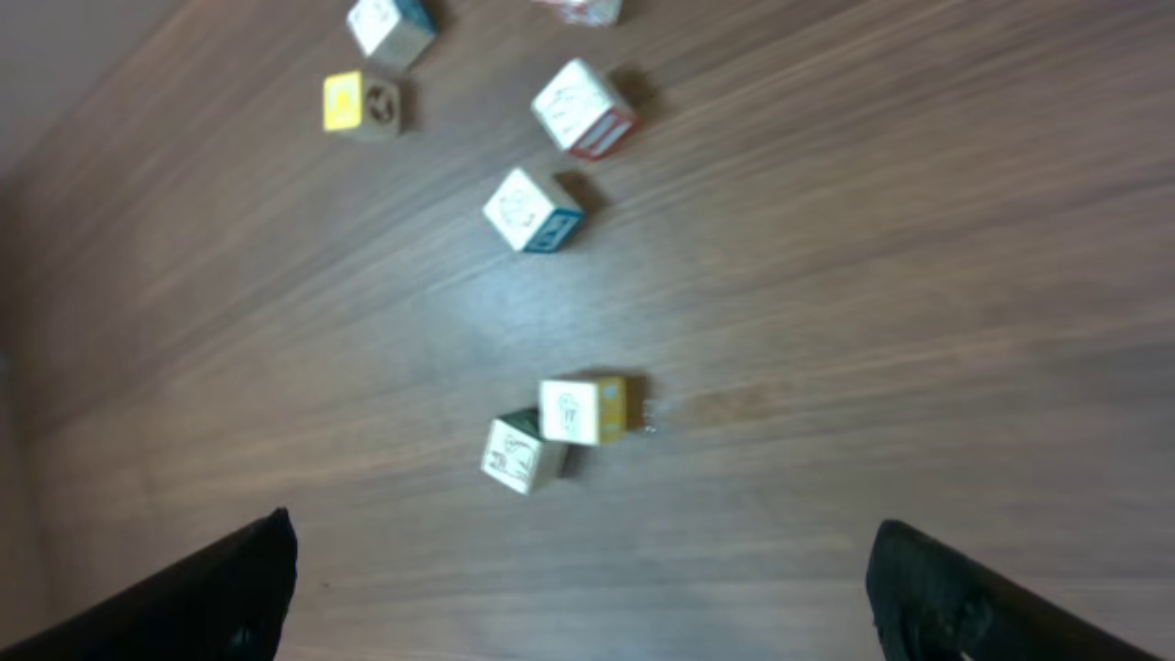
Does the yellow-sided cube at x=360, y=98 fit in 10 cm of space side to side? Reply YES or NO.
YES.

